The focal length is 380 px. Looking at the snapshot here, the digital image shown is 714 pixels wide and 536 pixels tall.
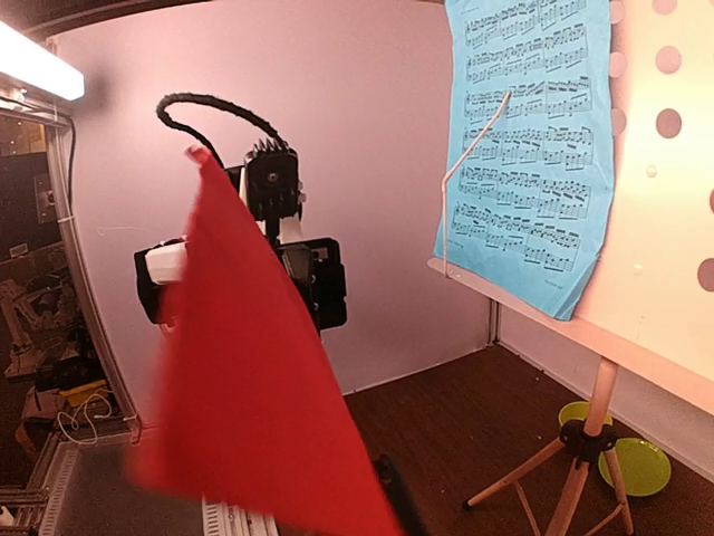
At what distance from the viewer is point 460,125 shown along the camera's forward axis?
0.375 m

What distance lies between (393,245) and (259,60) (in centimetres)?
51.4

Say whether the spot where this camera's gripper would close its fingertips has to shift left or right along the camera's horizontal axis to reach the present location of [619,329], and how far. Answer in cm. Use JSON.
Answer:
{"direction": "right", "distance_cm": 17.4}

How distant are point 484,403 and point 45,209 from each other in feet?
3.605

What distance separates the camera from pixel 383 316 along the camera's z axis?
92.6 centimetres

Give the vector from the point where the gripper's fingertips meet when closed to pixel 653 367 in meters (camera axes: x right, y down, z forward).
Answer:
(0.170, 0.006, 0.080)

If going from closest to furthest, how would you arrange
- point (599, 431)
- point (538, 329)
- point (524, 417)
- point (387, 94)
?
point (599, 431) < point (524, 417) < point (387, 94) < point (538, 329)

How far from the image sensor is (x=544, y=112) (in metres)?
0.265

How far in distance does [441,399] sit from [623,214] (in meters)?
0.713

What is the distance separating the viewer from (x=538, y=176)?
0.925 feet

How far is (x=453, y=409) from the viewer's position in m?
0.792

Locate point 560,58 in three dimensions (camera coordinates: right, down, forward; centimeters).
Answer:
(15.3, -16.0, 23.5)

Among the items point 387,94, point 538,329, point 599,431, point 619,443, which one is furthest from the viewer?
point 538,329

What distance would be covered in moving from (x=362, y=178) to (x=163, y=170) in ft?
1.395

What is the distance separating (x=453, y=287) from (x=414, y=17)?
0.701 m

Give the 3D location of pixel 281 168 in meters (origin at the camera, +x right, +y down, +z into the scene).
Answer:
(-0.054, -0.064, 0.242)

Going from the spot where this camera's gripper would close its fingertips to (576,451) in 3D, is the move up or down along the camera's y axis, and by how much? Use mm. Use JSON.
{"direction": "down", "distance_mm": 127}

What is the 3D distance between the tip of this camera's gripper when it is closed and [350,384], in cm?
87.9

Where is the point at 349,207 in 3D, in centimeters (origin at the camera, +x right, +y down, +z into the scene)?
(-2.8, -12.8, 82.8)

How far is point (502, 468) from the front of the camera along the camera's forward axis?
601 mm

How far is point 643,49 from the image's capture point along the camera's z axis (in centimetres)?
16.9

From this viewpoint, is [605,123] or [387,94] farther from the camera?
[387,94]

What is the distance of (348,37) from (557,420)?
0.947 metres

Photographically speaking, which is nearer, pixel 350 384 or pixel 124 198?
pixel 124 198

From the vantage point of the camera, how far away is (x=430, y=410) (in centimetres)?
79.9

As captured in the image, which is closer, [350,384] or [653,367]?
[653,367]

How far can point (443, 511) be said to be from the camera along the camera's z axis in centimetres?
53.0
